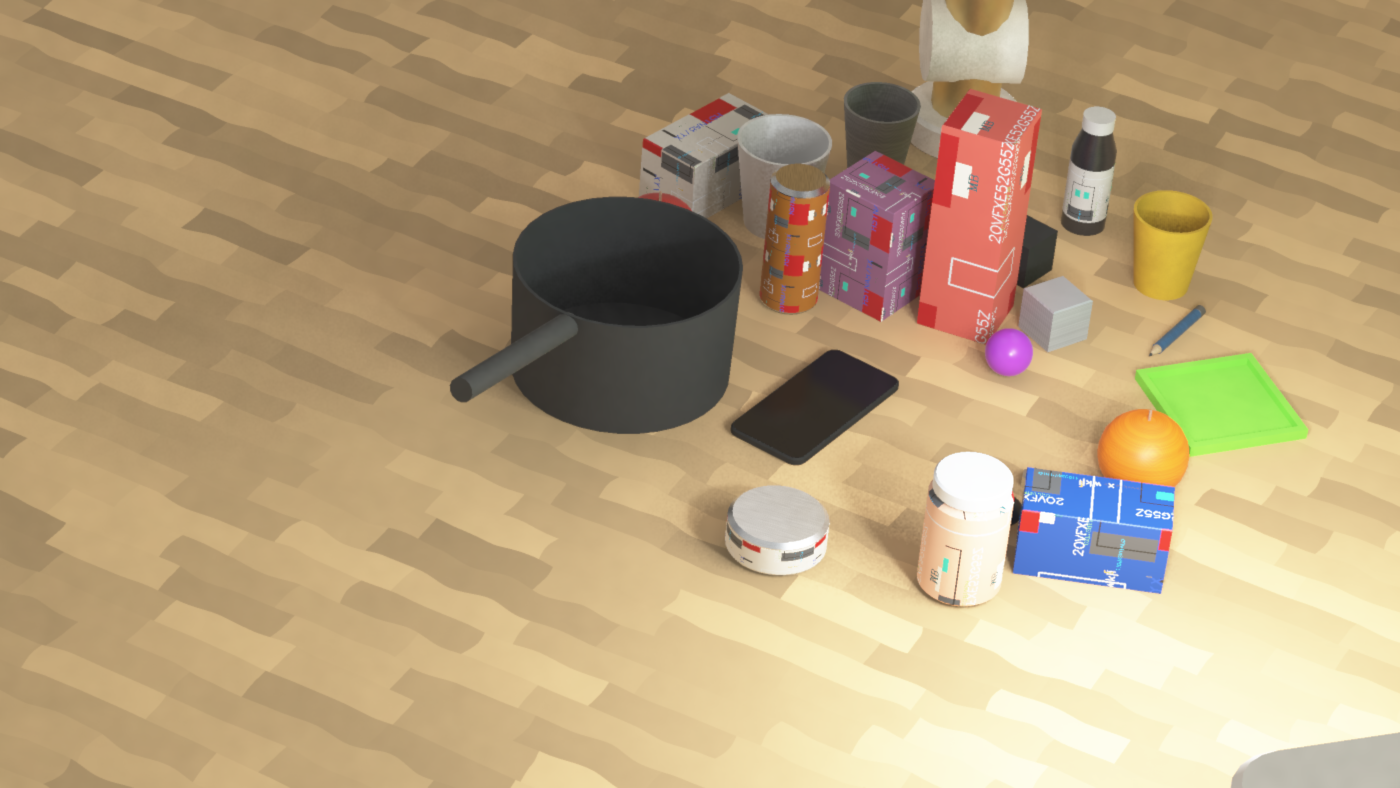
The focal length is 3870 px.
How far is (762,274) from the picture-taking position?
3496 mm

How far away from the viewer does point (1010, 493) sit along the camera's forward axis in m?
3.14

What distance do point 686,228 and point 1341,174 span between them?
28.29 inches

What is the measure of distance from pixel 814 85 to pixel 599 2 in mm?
254

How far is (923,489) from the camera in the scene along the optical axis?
10.851 feet

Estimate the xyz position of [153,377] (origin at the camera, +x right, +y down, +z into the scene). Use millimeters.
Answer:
(-474, -14, 3358)

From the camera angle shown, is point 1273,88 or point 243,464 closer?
point 243,464

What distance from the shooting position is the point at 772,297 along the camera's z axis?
3.49 m

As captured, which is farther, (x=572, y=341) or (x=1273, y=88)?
(x=1273, y=88)

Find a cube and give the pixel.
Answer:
(1055,314)

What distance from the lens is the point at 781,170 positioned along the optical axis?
3447mm

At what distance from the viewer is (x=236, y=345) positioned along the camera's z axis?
3.40 metres

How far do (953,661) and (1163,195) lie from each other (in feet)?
2.07

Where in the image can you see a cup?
(1168, 242)

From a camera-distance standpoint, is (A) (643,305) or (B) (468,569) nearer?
(B) (468,569)

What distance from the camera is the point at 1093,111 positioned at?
141.29 inches

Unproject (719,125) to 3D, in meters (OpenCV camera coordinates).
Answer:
(0.018, -0.251, 3.622)

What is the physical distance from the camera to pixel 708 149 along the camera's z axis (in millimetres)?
3588

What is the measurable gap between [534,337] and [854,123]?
537 mm
